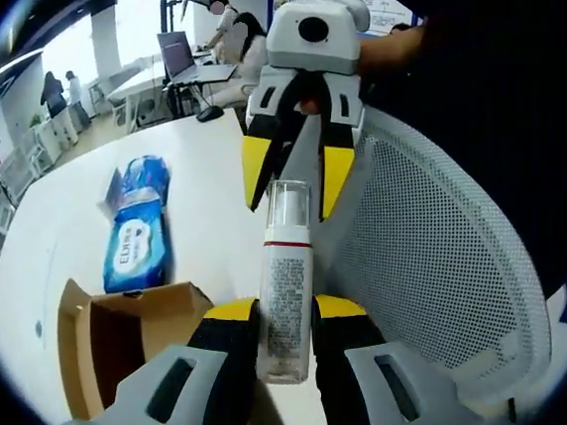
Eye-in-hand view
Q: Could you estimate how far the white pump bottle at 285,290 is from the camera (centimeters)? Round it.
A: 10
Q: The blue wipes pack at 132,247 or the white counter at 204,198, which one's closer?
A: blue wipes pack
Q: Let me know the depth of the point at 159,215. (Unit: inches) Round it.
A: 13
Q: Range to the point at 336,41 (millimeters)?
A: 117
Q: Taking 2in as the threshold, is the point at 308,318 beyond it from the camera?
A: Yes
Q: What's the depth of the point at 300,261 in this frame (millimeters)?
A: 109
